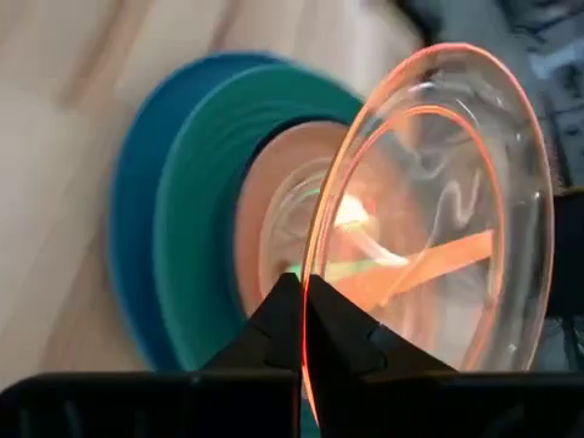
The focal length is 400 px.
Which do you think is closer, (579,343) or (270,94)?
(270,94)

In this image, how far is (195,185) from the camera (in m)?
0.206

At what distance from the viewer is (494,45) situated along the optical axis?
3.317 m

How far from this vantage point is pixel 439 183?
7.23 inches

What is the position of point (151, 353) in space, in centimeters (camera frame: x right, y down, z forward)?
(-6.4, 6.1, 17.6)

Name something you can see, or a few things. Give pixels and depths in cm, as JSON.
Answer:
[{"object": "small orange plate", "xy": [436, 208], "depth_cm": 18.5}]

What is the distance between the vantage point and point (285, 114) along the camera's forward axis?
264 millimetres

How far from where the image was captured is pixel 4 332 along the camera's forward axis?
0.162 metres

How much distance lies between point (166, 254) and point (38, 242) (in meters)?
0.061

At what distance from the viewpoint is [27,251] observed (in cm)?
17.4

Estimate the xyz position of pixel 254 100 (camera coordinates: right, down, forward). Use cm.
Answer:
(-2.4, -7.5, 24.8)

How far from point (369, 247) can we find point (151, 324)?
0.106 metres

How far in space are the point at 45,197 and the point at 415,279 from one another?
17.9 centimetres

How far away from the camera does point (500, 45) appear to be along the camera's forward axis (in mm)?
3443

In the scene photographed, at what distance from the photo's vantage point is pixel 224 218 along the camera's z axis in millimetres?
211

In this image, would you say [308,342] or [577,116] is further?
[577,116]

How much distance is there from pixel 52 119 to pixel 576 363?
8.836 ft

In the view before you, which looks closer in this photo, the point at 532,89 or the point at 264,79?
the point at 264,79
